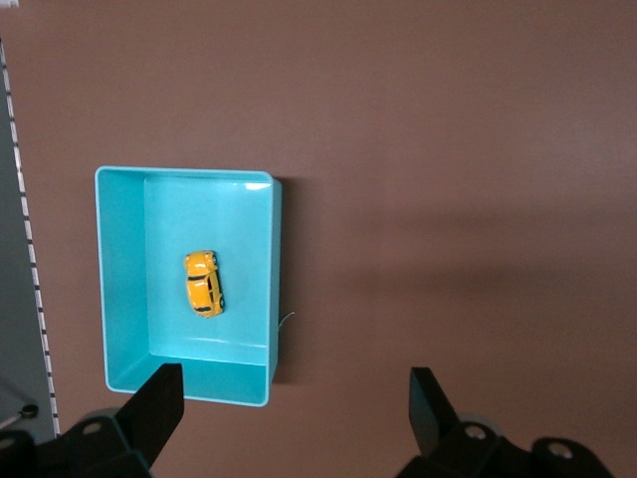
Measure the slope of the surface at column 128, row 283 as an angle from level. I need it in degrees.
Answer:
84
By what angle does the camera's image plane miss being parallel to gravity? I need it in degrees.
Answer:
81
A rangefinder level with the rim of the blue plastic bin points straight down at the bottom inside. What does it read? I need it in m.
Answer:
0.092
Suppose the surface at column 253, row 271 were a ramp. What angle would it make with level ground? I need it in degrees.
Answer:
2
